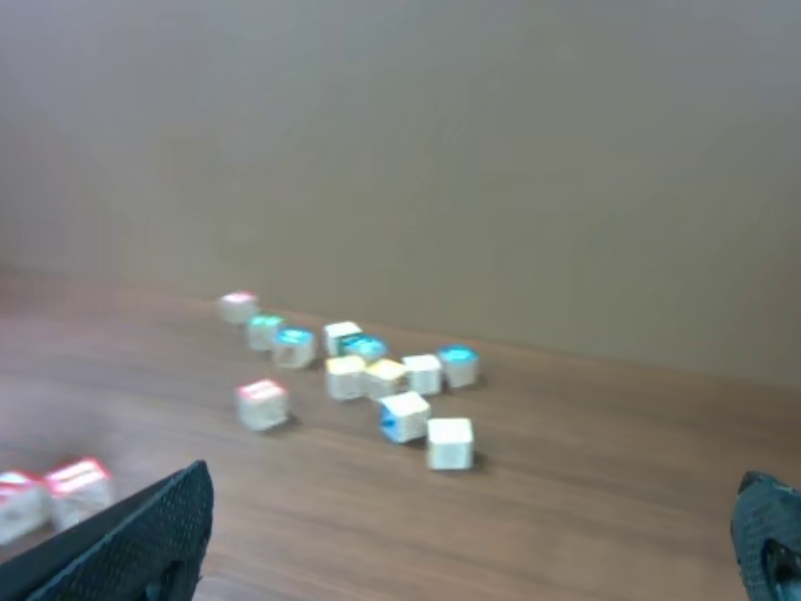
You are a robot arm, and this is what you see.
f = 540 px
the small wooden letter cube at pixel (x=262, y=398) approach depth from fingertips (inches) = 12
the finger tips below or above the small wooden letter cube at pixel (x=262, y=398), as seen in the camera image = below
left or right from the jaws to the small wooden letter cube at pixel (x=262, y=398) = left
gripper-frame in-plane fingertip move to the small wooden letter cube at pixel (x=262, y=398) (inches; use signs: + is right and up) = -7, -8
